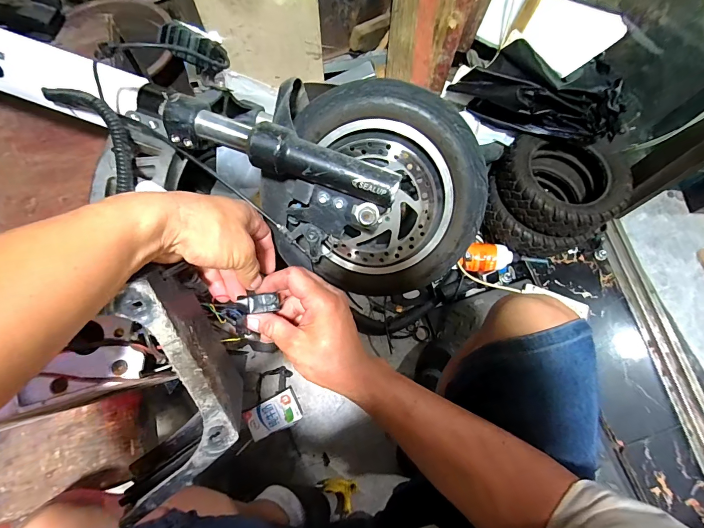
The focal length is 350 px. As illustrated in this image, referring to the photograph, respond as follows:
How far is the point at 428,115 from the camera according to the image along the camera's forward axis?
1.149 ft

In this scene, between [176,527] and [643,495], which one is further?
[643,495]

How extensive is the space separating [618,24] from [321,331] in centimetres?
85.7

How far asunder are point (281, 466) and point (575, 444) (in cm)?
58.6

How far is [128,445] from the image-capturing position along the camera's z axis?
415 mm

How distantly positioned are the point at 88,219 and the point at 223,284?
174mm

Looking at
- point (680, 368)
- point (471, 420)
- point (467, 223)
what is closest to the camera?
point (471, 420)

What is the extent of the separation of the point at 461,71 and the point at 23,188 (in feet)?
2.772

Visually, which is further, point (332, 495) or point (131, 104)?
point (332, 495)

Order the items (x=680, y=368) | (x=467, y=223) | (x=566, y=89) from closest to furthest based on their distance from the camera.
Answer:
(x=467, y=223)
(x=566, y=89)
(x=680, y=368)

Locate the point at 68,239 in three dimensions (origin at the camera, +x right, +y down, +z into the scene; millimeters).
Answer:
(-157, -14, 193)

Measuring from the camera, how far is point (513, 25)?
0.765m

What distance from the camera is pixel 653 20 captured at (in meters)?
0.697

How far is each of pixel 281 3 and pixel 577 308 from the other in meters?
0.901

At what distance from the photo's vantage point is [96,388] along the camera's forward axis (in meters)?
0.266

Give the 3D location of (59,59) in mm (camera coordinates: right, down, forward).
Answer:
(-344, -240, 410)

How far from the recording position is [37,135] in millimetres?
561

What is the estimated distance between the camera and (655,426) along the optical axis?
73.2cm

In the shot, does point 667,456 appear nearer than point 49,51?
No

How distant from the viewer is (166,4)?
3.725 feet

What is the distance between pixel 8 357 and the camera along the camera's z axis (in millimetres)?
163

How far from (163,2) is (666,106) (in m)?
1.459

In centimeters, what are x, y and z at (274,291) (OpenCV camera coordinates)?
(-8.2, 2.9, 36.7)
